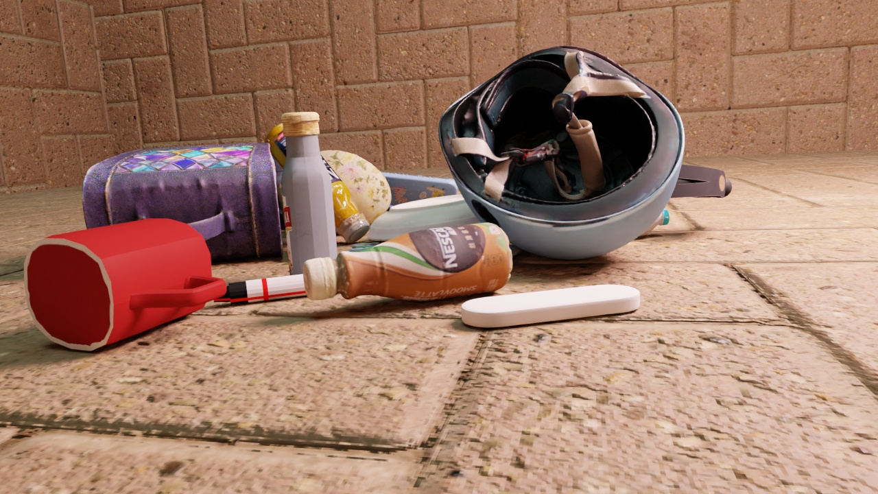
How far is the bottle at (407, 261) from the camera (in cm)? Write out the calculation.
Edges: (303, 278), (512, 255)
Physical span: about 17.1 cm
Span in the image = sqrt((512 - 303)^2 + (278 - 255)^2) = 210 px
Focal length: about 630 px
Distance = focal length * physical span / span in the image = 630 * 17.1 / 210 = 51.3 cm
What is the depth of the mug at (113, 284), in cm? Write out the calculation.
Edges: (29, 308), (206, 245)
Physical span: about 14.0 cm
Span in the image = sqrt((206 - 29)^2 + (308 - 245)^2) = 188 px
Distance = focal length * physical span / span in the image = 630 * 14.0 / 188 = 46.9 cm
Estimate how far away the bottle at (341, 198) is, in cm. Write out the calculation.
Edges: (273, 127), (364, 235)
Physical span: about 19.0 cm
Span in the image = sqrt((364 - 273)^2 + (235 - 127)^2) = 141 px
Distance = focal length * physical span / span in the image = 630 * 19.0 / 141 = 84.9 cm
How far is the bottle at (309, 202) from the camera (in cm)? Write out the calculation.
Edges: (283, 113), (302, 272)
Physical span: about 15.3 cm
Span in the image = sqrt((302 - 283)^2 + (272 - 113)^2) = 160 px
Distance = focal length * physical span / span in the image = 630 * 15.3 / 160 = 60.2 cm
